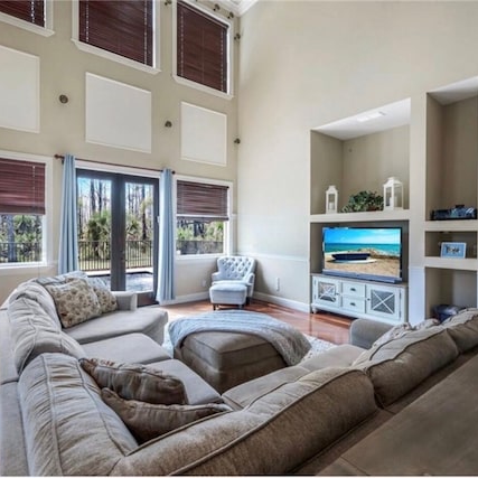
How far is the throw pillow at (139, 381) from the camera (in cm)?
113.7
